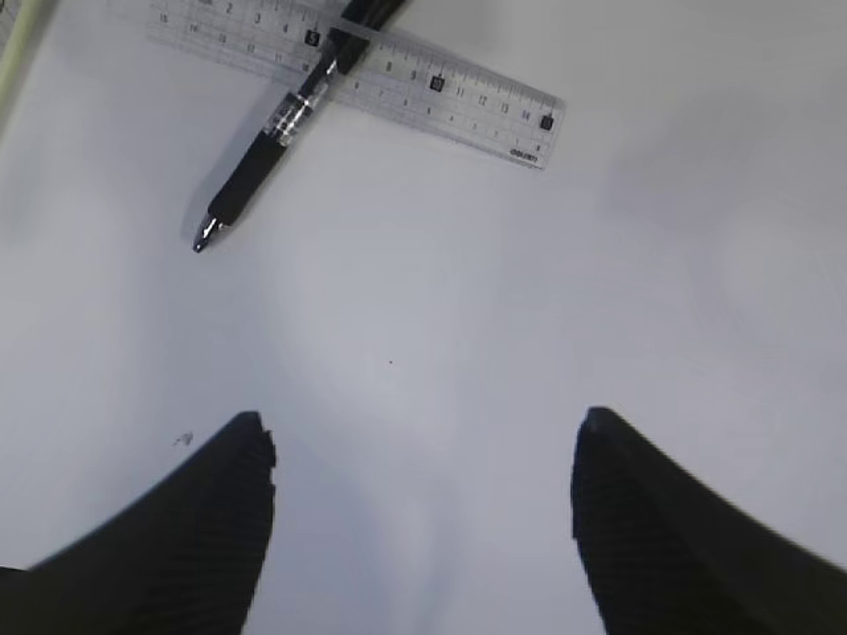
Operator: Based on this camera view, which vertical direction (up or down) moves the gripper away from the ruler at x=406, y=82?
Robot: Down.
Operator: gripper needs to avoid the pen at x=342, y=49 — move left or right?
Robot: Right.
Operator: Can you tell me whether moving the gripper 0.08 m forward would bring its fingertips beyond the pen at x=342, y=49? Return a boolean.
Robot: False
